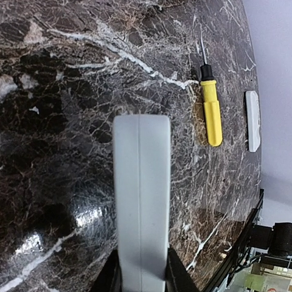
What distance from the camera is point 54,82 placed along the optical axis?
10.8cm

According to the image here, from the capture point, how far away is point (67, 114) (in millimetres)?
116

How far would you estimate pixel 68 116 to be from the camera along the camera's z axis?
0.117 meters

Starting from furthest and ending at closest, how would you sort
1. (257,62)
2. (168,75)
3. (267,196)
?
1. (267,196)
2. (257,62)
3. (168,75)

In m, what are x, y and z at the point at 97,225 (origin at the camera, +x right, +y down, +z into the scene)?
(-0.033, 0.055, 0.135)

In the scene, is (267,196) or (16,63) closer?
(16,63)

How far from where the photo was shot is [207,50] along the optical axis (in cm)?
25.9

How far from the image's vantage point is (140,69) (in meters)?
0.161

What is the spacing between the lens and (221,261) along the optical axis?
0.349 meters

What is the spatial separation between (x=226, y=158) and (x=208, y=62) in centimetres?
14.9

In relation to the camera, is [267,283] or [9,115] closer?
[9,115]

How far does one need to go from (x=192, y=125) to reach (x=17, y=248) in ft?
0.654

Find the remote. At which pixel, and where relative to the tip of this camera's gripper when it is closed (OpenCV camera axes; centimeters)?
[253,121], offset (22.6, -10.4, 30.5)

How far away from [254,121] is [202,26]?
24.1cm

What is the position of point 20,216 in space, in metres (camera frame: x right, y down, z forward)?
(-0.068, 0.039, 0.095)

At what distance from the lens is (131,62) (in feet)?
0.505

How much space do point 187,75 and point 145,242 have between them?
7.42 inches

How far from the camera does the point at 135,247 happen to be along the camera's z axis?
73mm
